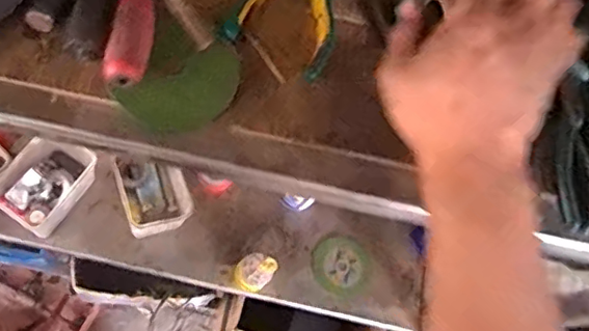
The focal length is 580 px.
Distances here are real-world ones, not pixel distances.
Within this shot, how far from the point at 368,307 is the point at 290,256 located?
16.6 cm

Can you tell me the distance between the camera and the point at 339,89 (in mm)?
463

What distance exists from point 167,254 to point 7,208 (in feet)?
0.900

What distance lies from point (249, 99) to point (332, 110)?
0.063 m

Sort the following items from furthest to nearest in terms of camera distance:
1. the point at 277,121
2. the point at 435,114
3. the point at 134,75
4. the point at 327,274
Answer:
the point at 327,274, the point at 277,121, the point at 134,75, the point at 435,114

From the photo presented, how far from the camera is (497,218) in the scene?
35.2cm

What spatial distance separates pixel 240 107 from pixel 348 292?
654mm

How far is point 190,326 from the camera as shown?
139.9cm

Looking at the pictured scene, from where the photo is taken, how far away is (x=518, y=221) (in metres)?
0.352

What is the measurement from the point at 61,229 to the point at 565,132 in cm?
74.5

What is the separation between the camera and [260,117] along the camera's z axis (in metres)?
0.444

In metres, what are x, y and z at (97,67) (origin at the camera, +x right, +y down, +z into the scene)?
(-0.147, -0.073, 0.414)

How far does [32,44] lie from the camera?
415 mm

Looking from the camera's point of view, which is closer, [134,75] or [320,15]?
[134,75]

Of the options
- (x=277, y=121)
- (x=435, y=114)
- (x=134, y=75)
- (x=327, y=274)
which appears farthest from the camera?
(x=327, y=274)

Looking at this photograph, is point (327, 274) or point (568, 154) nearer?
point (568, 154)

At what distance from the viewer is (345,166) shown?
0.450 metres

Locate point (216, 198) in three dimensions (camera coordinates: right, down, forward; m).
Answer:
(-0.136, 0.057, 0.998)

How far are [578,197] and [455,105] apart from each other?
0.597 ft

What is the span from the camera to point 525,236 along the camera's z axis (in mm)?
352

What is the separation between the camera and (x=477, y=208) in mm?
350

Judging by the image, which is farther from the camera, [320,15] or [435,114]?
[320,15]

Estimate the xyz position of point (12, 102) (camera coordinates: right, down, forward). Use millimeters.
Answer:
(-209, -47, 404)
